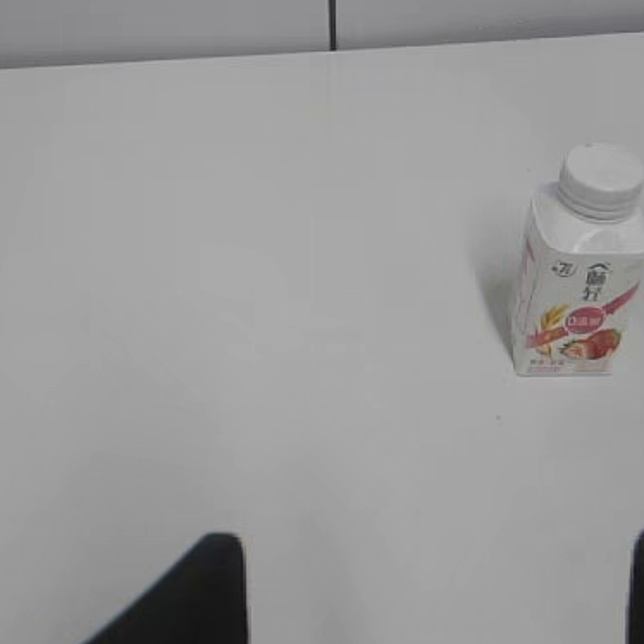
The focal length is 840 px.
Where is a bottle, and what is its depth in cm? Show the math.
Position in the image: (577, 288)
Edges: (522, 252), (643, 273)
Apparent size = sqrt((643 - 522)^2 + (273 - 252)^2) = 123 px
Physical size ≈ 5.7 cm
Depth = focal length * physical size / apparent size = 840 * 5.7 / 123 = 38.9 cm
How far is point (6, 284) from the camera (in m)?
0.490
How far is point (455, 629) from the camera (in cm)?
36.2
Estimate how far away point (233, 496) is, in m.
0.401
